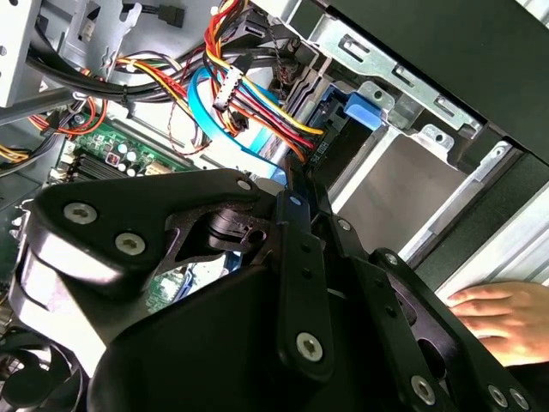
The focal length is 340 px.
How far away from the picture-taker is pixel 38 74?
219 mm

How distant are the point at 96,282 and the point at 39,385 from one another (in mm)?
338

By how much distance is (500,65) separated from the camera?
0.13 metres

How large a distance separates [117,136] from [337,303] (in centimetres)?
27.6

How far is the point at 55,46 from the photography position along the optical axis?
0.898 ft

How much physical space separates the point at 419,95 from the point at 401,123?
0.02 m

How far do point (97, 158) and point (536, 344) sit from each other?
472 millimetres

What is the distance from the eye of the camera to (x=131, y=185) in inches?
3.37

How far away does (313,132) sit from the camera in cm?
15.5

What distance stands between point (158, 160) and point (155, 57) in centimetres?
8.7

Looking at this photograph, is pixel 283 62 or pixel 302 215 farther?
pixel 283 62

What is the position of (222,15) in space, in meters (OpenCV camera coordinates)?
(-0.025, -0.092, 0.164)

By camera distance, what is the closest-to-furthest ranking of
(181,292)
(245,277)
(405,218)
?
1. (245,277)
2. (405,218)
3. (181,292)

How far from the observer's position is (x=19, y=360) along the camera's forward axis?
0.32 m

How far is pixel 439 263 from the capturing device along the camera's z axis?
0.551ft

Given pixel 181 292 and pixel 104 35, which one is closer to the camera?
pixel 104 35

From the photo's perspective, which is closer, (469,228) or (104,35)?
(469,228)

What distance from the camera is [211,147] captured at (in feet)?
1.02

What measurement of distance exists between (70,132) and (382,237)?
25.5 cm

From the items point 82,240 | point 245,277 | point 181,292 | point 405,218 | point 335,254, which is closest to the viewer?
point 82,240

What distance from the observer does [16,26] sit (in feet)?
0.44

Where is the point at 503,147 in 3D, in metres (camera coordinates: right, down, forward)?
(0.102, -0.025, 0.148)

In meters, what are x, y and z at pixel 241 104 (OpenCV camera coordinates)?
(-0.014, -0.045, 0.151)
